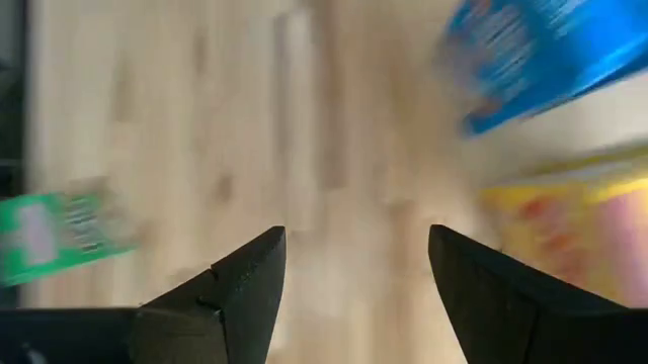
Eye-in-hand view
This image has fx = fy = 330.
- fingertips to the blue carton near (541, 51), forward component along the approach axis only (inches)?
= 2.8
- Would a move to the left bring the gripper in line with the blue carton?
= No.
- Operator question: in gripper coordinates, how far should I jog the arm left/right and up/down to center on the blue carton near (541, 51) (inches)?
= right: 3.5, up: 2.4
